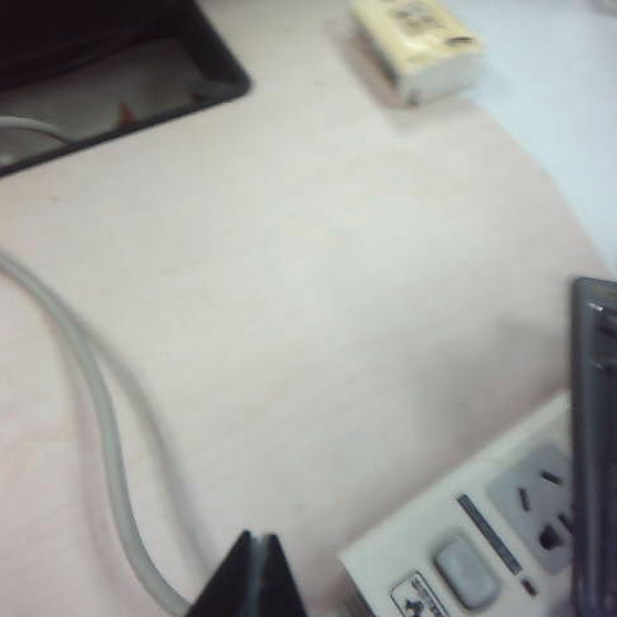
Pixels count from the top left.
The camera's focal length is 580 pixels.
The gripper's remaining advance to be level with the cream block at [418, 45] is 12.1 inches.
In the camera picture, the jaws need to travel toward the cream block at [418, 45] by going up.
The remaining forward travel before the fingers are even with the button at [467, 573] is 2.5 inches.
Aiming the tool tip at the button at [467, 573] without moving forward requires 2.3 inches right and 3.6 inches down.
